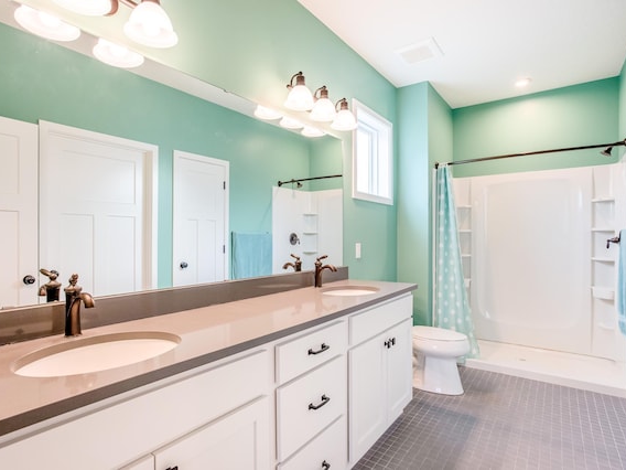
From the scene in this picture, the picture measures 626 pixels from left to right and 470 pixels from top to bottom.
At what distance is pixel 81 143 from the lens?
1.13m

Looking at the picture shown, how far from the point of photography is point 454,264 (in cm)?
314

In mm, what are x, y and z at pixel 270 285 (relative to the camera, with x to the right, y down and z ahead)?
(-229, 269, 1877)

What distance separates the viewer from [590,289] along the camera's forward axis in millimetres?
3160

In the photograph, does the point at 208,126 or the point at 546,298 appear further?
the point at 546,298

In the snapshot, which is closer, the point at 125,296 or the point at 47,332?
the point at 47,332

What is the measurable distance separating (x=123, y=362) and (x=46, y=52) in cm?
98

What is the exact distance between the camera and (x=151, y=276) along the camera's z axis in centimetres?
134

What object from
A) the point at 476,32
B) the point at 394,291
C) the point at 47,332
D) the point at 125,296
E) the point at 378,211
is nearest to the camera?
the point at 47,332

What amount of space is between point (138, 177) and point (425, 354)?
2.23 m

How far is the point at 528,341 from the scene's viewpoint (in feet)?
11.2

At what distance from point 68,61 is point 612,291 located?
3957 mm

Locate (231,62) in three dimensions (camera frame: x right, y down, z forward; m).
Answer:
(-0.39, -0.83, 1.67)

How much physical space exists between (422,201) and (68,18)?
2687mm

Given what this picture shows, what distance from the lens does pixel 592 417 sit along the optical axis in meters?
2.22

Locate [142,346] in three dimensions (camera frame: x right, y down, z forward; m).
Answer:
(-0.53, 0.35, 1.08)

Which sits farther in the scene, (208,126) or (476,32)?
(476,32)

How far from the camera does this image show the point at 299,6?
2102 mm

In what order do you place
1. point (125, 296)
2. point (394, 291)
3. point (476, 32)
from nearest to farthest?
1. point (125, 296)
2. point (394, 291)
3. point (476, 32)

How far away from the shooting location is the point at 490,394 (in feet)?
8.34

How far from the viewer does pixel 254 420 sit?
106 centimetres

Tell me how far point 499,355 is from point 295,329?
273cm

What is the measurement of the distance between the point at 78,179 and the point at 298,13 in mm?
1645
